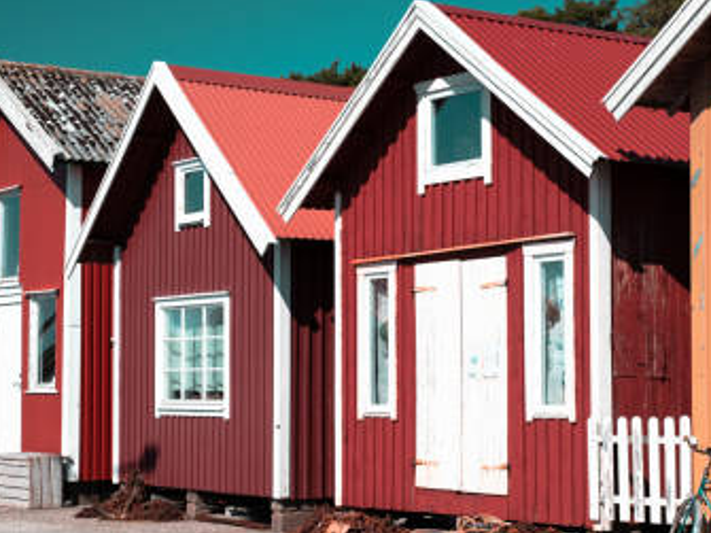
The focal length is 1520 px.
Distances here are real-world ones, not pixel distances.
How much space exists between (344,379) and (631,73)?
19.4 feet

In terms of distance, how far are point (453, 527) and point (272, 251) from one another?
4430mm

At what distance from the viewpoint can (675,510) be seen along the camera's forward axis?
13.6m

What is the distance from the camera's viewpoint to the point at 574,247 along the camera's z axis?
15.2 m

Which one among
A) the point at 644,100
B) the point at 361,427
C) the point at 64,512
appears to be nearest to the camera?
the point at 644,100

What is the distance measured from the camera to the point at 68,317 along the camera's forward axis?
23033 mm

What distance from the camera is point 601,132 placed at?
48.9 feet

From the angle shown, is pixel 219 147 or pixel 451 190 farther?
pixel 219 147

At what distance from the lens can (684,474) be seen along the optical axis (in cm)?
1386

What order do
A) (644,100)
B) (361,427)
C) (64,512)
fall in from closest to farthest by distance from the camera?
(644,100) < (361,427) < (64,512)

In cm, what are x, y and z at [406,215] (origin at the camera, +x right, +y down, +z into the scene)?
(58, -58, 1737)

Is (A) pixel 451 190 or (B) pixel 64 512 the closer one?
(A) pixel 451 190

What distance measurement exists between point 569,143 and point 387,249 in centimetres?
368

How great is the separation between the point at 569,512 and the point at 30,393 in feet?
38.4

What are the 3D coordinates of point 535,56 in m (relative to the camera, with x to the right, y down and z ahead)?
(1.96, -2.28, 16.54)

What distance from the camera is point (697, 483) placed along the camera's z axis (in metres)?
13.9

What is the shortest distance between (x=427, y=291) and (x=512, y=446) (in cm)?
222

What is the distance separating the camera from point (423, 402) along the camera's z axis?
55.9 ft

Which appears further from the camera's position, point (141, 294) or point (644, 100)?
point (141, 294)

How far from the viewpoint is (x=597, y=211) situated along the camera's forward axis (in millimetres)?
14858

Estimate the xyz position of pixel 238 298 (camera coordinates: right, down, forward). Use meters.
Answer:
(-1.53, 0.42, 20.10)

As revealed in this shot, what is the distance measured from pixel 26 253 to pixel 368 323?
28.1ft

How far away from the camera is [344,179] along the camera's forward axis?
722 inches
